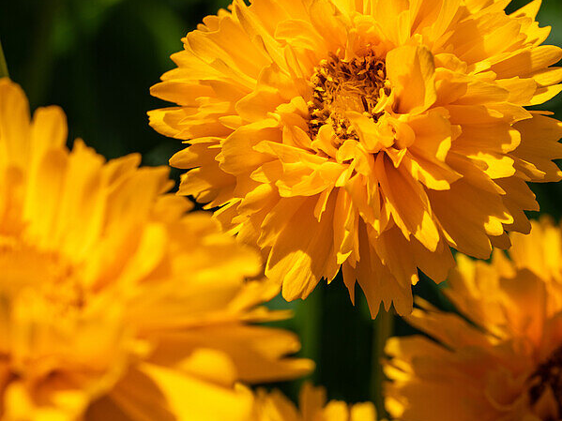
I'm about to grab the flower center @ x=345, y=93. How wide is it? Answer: 1.1 cm.
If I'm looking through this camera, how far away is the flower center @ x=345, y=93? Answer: 24.1 cm.
